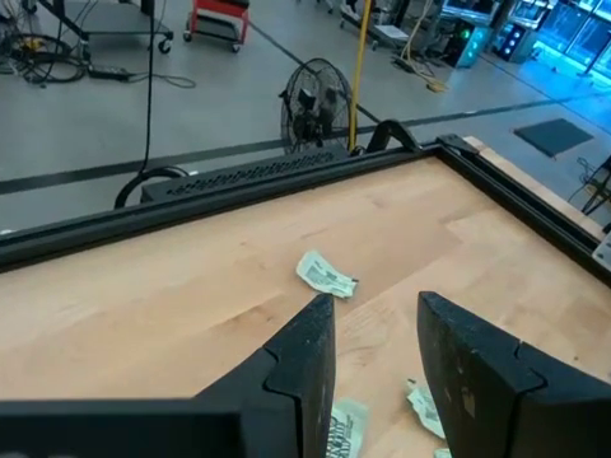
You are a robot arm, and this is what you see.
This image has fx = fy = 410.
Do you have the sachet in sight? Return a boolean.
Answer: True
